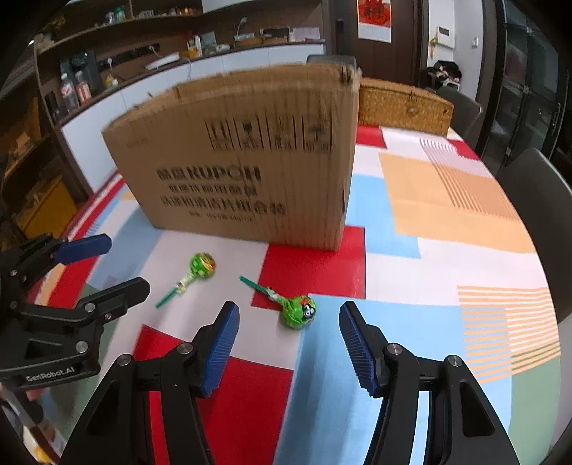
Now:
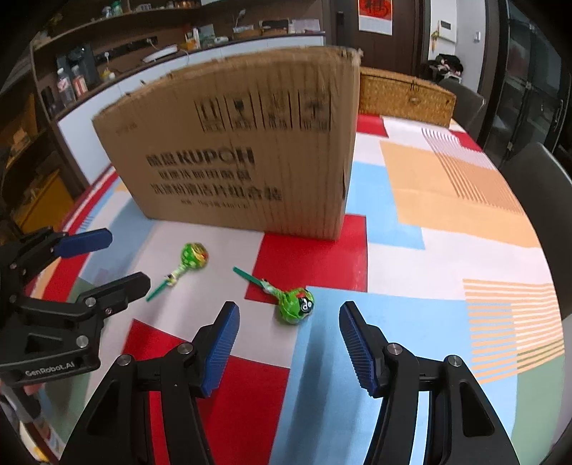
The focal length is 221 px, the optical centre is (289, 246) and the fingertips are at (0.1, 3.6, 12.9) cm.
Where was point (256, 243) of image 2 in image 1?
[261, 253]
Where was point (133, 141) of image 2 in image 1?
[144, 154]
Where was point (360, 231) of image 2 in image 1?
[359, 242]
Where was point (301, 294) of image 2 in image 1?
[304, 301]
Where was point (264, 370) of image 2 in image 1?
[268, 372]
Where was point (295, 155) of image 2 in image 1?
[298, 173]
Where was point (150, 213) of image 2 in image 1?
[158, 223]
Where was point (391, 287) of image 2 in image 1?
[389, 294]
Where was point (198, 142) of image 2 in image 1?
[208, 159]
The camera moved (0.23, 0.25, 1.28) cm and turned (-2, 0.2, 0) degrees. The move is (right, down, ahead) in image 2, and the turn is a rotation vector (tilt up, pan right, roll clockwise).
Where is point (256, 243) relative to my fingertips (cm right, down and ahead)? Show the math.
In image 1: (261, 253)
Lens distortion: small
With the camera's turn undone = (261, 253) rotated by (2, -0.2, 0) degrees = (260, 245)
Parallax in x = 260 − 256 = 4 px, too small to triangulate
Depth by eye ≈ 20.0 cm
Right of the camera = (x − centre x) × depth / focal length = (256 − 289) × 20.0 / 221 = -3.0 cm
Down from the camera = (y − centre y) × depth / focal length = (243 − 246) × 20.0 / 221 = -0.3 cm
Offset = (right, down, depth) − fingertips = (-3.0, -0.3, 20.0) − (0.1, 3.6, 12.9) = (-3.1, -3.9, 7.1) cm
Between the fingers? no
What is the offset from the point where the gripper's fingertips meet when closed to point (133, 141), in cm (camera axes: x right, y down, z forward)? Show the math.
In image 1: (144, 154)
Lens distortion: too large to triangulate
Depth by eye ≈ 13.3 cm
Right of the camera ≈ -12.9 cm
Down from the camera ≈ -8.7 cm
Offset = (right, down, depth) − fingertips = (-12.9, -8.7, 13.3) − (0.1, 3.6, 12.9) = (-13.0, -12.3, 0.4) cm
Between the fingers? no
